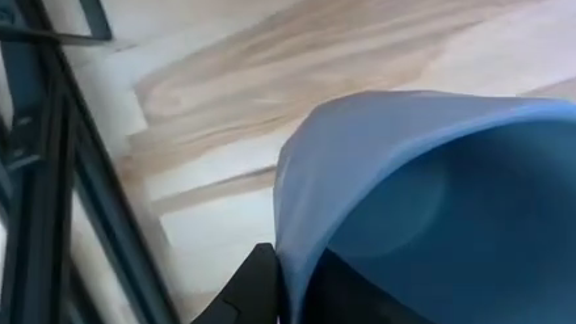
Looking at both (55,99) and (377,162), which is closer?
(377,162)

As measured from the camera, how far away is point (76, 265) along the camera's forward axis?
10.72 inches

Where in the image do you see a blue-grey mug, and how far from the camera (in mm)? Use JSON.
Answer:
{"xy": [479, 236], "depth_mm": 147}

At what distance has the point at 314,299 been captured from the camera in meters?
0.08

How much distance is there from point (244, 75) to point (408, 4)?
0.10 m

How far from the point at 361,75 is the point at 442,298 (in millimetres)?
142

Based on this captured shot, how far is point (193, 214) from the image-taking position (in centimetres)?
26.8

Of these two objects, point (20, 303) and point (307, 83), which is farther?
point (307, 83)

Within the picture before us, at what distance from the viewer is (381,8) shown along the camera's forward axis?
240 millimetres

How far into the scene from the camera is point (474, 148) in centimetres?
14.5

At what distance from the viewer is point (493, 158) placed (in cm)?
14.0

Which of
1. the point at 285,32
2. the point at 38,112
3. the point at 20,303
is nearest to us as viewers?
the point at 20,303

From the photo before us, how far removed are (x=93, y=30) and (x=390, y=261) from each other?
7.87 inches

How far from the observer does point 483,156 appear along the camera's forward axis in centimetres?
14.3

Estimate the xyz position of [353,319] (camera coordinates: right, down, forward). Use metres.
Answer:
(0.010, 0.024, 0.065)

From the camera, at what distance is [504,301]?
13.3cm

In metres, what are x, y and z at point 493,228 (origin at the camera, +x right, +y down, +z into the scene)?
(0.067, 0.022, 0.144)

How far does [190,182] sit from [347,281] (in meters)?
0.20
